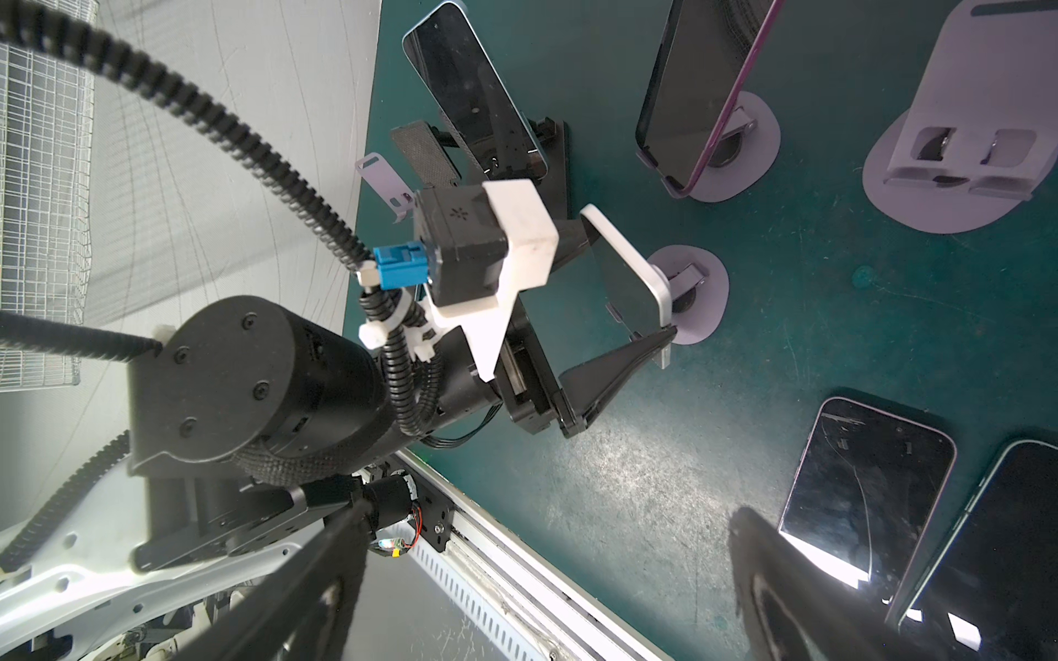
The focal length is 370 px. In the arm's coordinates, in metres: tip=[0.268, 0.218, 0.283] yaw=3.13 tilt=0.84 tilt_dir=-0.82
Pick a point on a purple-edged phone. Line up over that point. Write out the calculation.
Purple-edged phone: pixel (714, 31)
Where the gripper would land: (741, 410)
Error right in the picture ≈ 0.017 m, ignoring height (the point only appears left of the landing spot because of the viewpoint)
Error up in the picture ≈ 0.221 m
Picture right, in the arm's axes = (cos(yaw), sin(yaw)) = (cos(3.13), sin(3.13)) = (-1.000, 0.012)
Picture up, in the arm's axes = (-sin(yaw), cos(yaw)) = (-0.012, -1.000)
Move = error right × picture right + error up × picture up = 0.017 × (-1.000, 0.012) + 0.221 × (-0.012, -1.000) = (-0.020, -0.221) m
New position = tip + move = (0.268, 0.218) + (-0.020, -0.221) = (0.248, -0.003) m
Distance to move = √((-0.020)² + (-0.221)²) = 0.222 m
Lined up before moving (within 0.02 m)? 0.222 ≥ 0.02, so no
